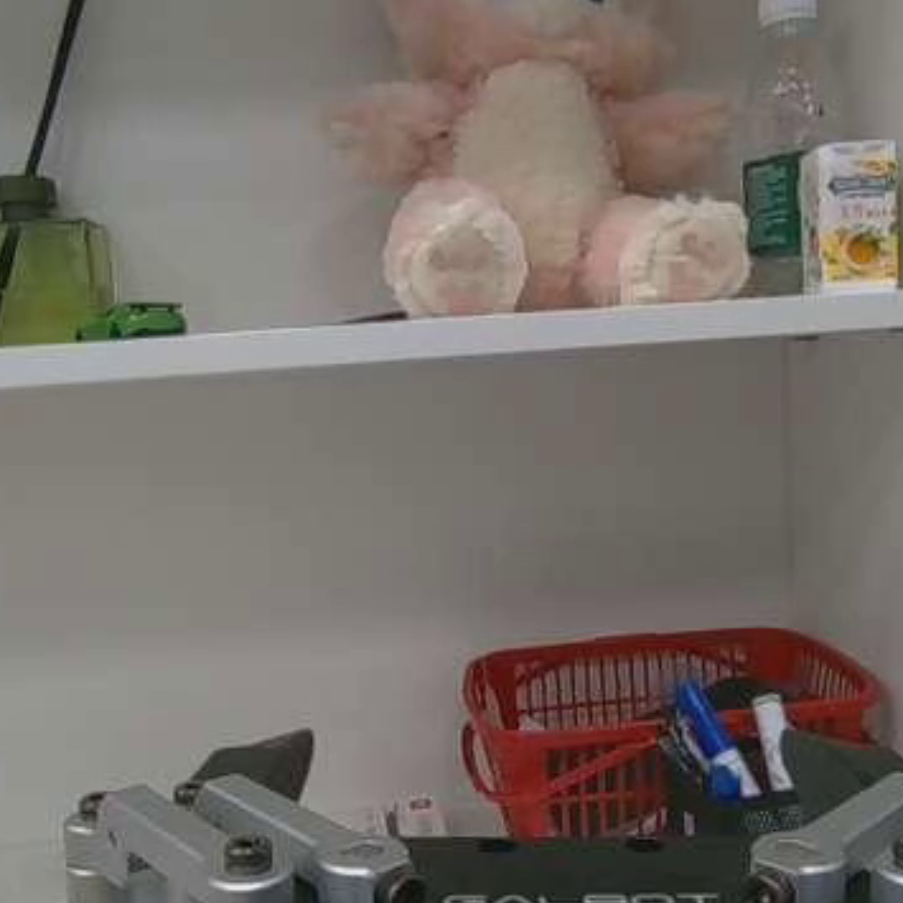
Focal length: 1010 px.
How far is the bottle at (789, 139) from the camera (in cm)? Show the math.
Actual span ≈ 5.0 cm
Endpoints: (744, 139), (830, 139)
Apparent span = 830 - 744 = 86 px
Depth = focal length × actual span / apparent span = 1010 × 5.0 / 86 = 58.7 cm
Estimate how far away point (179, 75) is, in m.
0.663
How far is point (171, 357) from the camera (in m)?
0.428
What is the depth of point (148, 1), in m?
0.653
